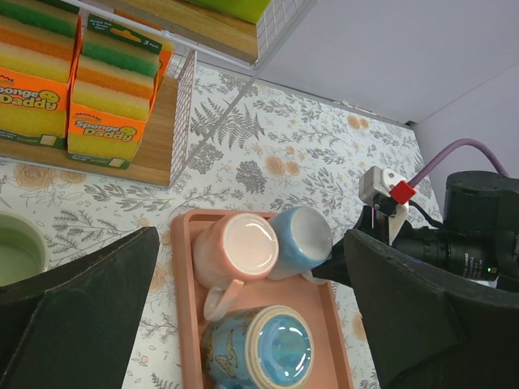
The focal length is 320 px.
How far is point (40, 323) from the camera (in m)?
0.069
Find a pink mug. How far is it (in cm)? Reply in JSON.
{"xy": [235, 253], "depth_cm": 34.7}
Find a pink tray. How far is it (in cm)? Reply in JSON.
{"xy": [312, 300], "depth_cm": 48.9}
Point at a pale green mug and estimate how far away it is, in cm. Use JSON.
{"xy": [24, 250], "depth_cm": 33.4}
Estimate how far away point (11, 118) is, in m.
0.323
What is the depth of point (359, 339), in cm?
52.7
